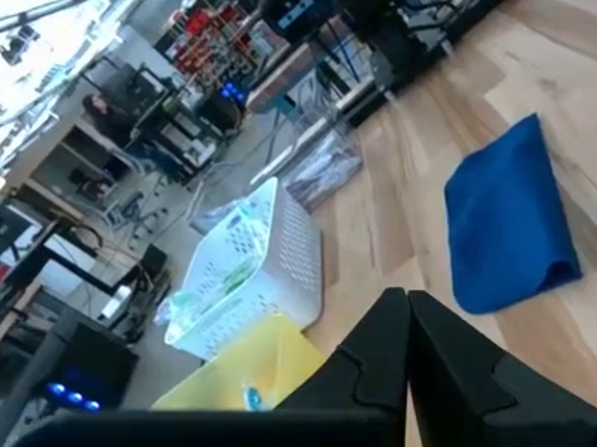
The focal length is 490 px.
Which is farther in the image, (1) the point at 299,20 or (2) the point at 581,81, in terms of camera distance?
(1) the point at 299,20

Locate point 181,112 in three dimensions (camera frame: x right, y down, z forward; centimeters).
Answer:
(-126.6, -122.3, 562.3)

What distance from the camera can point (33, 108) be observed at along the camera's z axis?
4822 mm

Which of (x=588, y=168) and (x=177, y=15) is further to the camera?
(x=177, y=15)

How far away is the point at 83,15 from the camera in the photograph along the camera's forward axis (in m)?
4.913

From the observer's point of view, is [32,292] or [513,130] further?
[32,292]

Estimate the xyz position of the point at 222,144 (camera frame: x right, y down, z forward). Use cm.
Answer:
(-89.5, -95.4, 606.2)

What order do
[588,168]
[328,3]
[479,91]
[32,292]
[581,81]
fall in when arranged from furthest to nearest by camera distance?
[32,292] > [328,3] > [479,91] > [581,81] > [588,168]

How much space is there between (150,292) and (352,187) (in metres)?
4.182

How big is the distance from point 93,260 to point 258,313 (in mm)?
4656

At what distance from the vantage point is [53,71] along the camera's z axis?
4868mm

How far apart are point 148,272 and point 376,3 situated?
4.411 metres

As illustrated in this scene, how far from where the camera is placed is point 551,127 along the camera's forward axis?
393mm

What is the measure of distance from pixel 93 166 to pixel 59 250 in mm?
998

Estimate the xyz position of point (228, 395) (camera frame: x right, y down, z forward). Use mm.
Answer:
(-63, 158, 452)

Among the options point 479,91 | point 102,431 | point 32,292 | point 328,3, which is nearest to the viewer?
point 102,431

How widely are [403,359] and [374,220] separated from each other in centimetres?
46.0

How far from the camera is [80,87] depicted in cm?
498.8

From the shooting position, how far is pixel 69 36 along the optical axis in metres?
4.871

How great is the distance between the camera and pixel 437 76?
2.141 ft

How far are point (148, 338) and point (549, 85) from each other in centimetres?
390.3

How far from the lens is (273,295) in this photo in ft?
1.492

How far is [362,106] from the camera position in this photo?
75.9 centimetres
